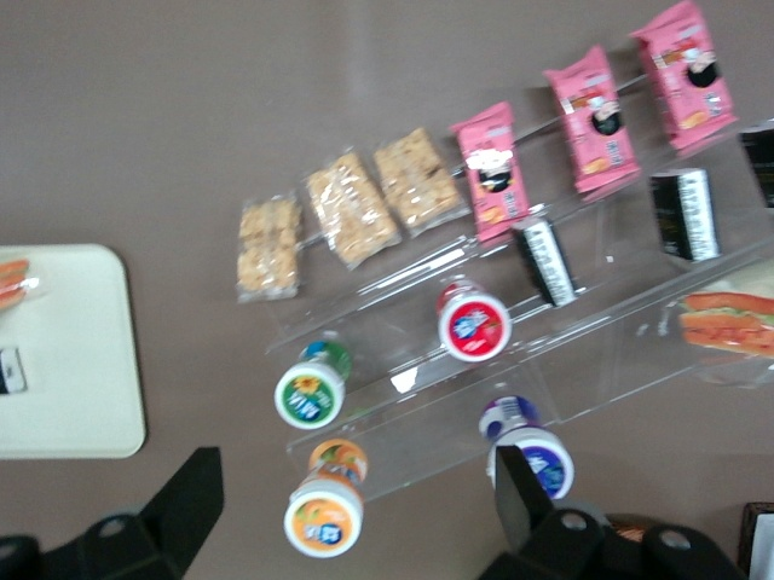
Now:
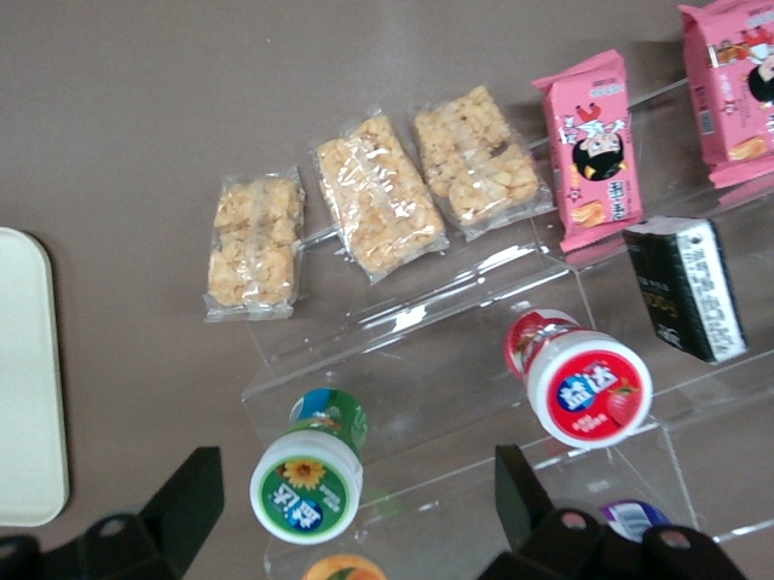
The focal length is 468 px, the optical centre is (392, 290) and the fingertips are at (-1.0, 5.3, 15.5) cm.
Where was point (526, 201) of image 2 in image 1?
[451, 208]
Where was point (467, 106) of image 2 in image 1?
[409, 143]
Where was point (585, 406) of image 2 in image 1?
[470, 335]
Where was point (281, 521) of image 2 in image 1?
[295, 414]
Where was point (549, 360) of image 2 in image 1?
[447, 309]
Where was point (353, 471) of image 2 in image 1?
[336, 383]
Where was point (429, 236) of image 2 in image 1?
[386, 235]
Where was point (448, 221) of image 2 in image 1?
[400, 224]
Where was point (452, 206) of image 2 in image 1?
[401, 214]
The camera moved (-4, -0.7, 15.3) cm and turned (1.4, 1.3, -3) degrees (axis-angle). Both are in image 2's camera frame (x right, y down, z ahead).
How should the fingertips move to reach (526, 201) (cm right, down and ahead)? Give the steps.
In image 1: (451, 208)
Lens distortion: small
Without the rotation = (451, 208) rotated by (-1.4, -1.3, 3) degrees = (444, 223)
Shift in x = 444 - 526 = -82 px
Pixels from centre = 444 - 392 = 52 px
Depth = (focal length * move right - pixels from centre * move ahead) / shift = (468 * (-4) - 52 * 15.3) / (-82) = (-1872 - 795.6) / (-82) = -2667.6 / (-82) = 32.5 cm
Right of the camera = (x - centre x) * depth / focal length = (526 - 392) * 32.5 / 468 = 9.3 cm
Down from the camera = (y - centre y) * depth / focal length = (201 - 290) * 32.5 / 468 = -6.2 cm
From the fingertips = (right, down, depth) - fingertips = (9.3, -6.2, 32.5) - (-1.0, 5.3, 15.5) = (10.3, -11.5, 17.0) cm
Between the fingers? no
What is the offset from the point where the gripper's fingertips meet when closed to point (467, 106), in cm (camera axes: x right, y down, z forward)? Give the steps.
In image 1: (409, 143)
Lens distortion: small
Without the rotation = (409, 143) rotated by (-1.4, -1.3, 3) degrees = (406, 156)
Shift in x = 406 - 467 = -61 px
Pixels from centre = 406 - 392 = 14 px
Depth = (focal length * move right - pixels from centre * move ahead) / shift = (468 * (-4) - 14 * 15.3) / (-61) = (-1872 - 214.2) / (-61) = -2086.2 / (-61) = 34.2 cm
Right of the camera = (x - centre x) * depth / focal length = (467 - 392) * 34.2 / 468 = 5.5 cm
Down from the camera = (y - centre y) * depth / focal length = (106 - 290) * 34.2 / 468 = -13.4 cm
From the fingertips = (right, down, depth) - fingertips = (5.5, -13.4, 34.2) - (-1.0, 5.3, 15.5) = (6.5, -18.7, 18.7) cm
Between the fingers? no
